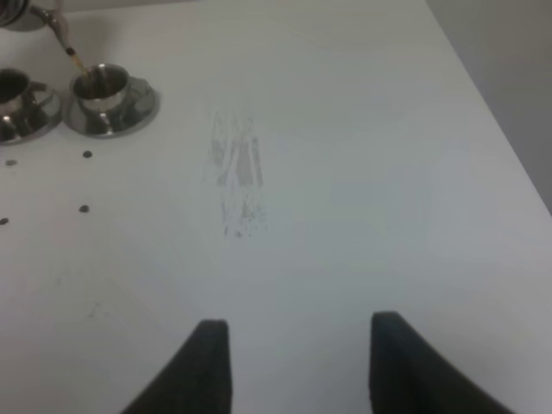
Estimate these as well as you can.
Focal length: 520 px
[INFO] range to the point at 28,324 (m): 0.386
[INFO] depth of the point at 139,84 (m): 0.543
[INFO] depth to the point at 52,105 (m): 0.536
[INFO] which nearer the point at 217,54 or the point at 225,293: point at 225,293
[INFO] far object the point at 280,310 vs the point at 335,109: point at 335,109
